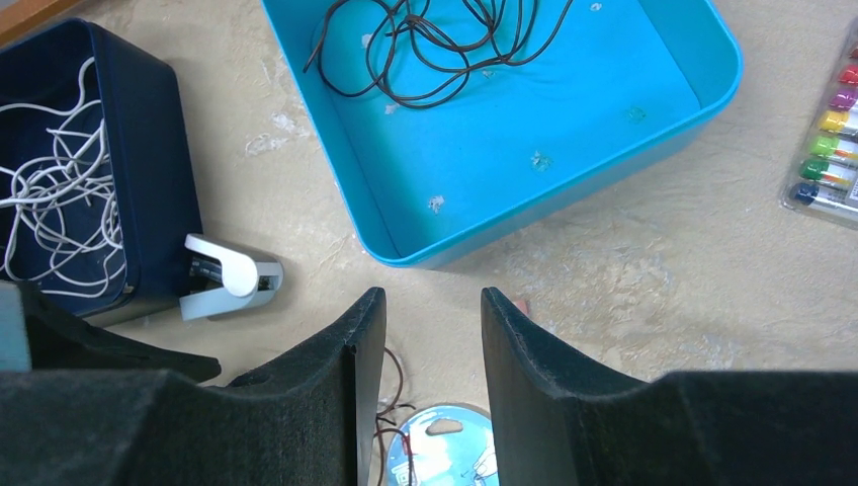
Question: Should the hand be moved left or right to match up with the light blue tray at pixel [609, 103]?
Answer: Confirmed: right.

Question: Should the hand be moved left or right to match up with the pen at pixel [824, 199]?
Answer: Confirmed: right.

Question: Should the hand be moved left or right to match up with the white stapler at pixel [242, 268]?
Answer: Confirmed: left.

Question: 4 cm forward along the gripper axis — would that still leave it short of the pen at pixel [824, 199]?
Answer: Yes.

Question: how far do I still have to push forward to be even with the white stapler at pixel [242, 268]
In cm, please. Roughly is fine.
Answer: It's 7 cm.

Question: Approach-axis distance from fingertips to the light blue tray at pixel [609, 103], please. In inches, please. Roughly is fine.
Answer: Looks like 5 in.

